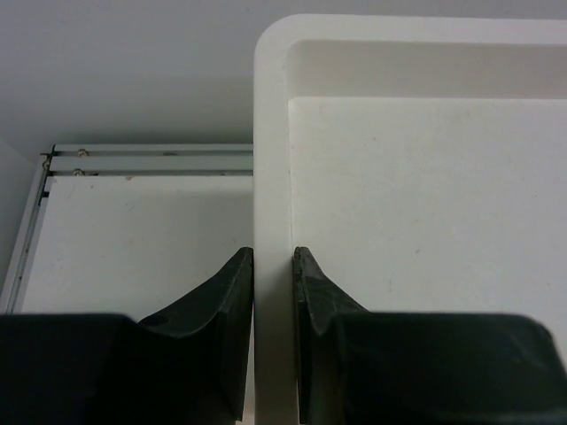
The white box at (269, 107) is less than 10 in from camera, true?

Yes.

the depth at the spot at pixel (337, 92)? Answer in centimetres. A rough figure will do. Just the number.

18

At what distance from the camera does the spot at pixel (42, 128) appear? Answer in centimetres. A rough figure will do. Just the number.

44

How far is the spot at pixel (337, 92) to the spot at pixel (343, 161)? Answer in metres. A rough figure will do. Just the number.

0.04

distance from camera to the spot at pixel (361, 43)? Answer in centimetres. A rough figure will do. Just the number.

15

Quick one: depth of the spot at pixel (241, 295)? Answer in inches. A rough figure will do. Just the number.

4

